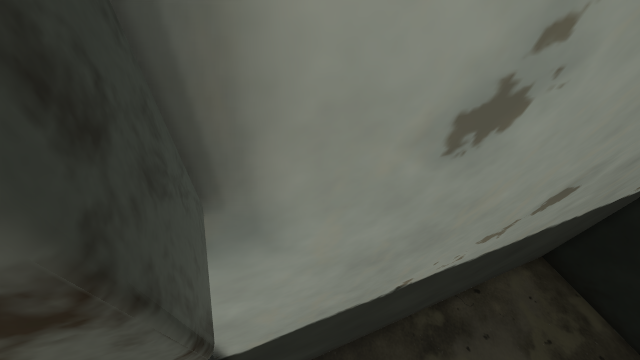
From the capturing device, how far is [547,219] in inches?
26.55

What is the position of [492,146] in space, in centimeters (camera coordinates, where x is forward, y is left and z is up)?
(25.4, -17.5, 3.4)

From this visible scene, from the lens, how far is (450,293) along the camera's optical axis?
3.881 feet

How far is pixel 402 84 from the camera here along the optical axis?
15.3 cm

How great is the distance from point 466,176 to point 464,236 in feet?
0.835

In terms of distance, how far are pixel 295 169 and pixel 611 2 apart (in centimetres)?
23.8

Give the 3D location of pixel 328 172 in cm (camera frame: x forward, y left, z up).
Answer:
(18.9, -0.6, 0.6)

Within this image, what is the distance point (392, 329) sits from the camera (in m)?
1.202

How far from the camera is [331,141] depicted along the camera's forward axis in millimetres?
166

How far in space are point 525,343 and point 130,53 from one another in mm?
1754

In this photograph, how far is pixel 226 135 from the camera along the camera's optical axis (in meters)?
0.134

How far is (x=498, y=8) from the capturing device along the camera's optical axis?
0.138 m

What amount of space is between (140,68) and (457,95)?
0.187m

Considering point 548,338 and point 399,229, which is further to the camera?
point 548,338

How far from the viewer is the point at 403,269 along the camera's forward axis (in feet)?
1.637

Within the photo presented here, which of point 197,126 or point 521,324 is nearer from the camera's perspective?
point 197,126

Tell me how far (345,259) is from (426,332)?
1172mm

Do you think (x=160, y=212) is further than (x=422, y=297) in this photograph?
No

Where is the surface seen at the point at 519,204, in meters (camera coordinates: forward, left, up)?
(0.457, -0.365, -0.045)

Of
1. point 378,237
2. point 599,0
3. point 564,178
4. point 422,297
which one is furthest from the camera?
point 422,297

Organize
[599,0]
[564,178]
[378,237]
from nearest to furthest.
[599,0], [378,237], [564,178]

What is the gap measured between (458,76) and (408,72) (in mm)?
43

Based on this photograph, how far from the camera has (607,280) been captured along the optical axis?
4.155 feet
